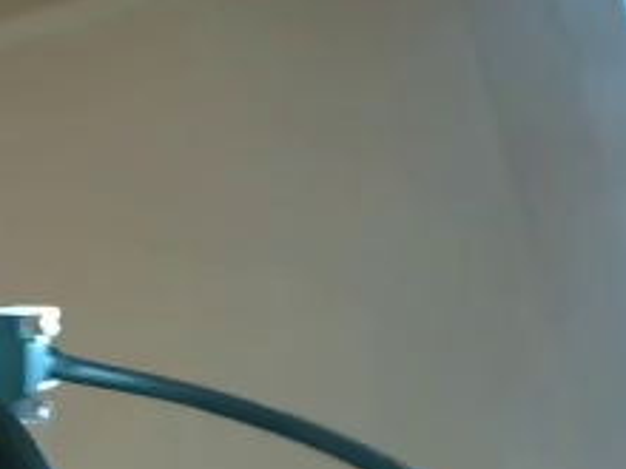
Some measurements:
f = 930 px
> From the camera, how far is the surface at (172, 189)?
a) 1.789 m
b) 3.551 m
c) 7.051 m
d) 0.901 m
d)
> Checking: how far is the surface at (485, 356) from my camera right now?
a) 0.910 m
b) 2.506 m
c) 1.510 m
a)
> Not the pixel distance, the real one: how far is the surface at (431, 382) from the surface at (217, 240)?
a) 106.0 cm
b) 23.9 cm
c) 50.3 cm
b)
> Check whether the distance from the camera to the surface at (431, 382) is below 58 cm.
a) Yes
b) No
b)
